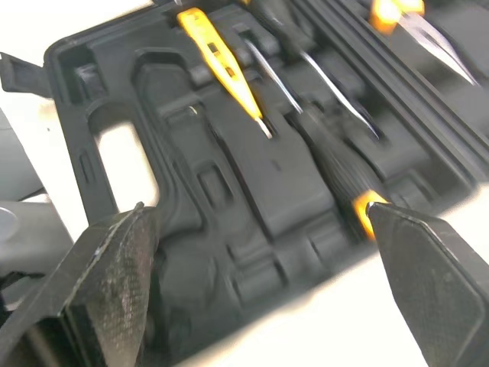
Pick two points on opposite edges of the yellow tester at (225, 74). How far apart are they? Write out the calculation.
Real span ~ 1.6 cm
Edges: (218, 80), (238, 66)
Apparent span = sqrt((238 - 218)**2 + (80 - 66)**2) = 24 px
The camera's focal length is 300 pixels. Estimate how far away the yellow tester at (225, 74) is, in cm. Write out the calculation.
Distance from the camera = focal length * real span / apparent span = 300 * 1.6 / 24 = 20.0 cm
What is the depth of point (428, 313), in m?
0.069
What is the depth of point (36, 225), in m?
0.355
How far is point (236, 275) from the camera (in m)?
0.155
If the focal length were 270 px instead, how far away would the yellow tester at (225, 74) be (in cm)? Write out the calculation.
Distance from the camera = focal length * real span / apparent span = 270 * 1.6 / 24 = 18.0 cm
